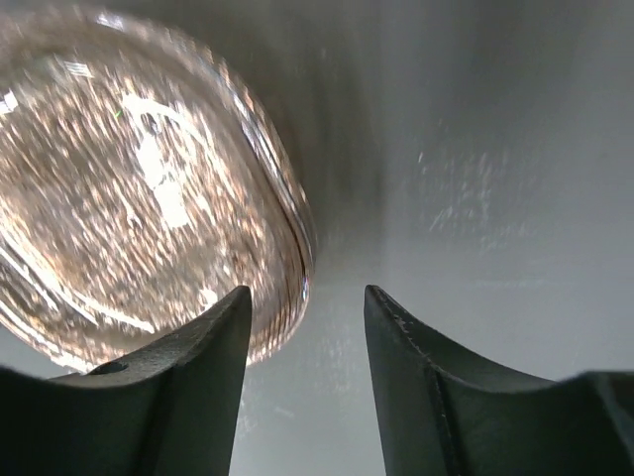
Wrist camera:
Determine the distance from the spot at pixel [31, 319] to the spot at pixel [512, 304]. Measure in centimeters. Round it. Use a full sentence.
A string stretched from the spot at pixel [31, 319] to the spot at pixel [512, 304] would measure 22 centimeters.
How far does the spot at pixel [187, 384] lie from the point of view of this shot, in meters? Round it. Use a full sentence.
In camera coordinates, the spot at pixel [187, 384] has a depth of 0.07 meters.
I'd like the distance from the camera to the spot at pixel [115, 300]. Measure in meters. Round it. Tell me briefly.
The depth of the spot at pixel [115, 300] is 0.18 meters.
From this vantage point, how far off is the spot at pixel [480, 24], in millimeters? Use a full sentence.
The camera is separated from the spot at pixel [480, 24] by 129 millimeters.
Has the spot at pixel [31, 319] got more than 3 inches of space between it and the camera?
yep
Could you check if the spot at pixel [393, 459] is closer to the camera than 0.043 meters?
nope
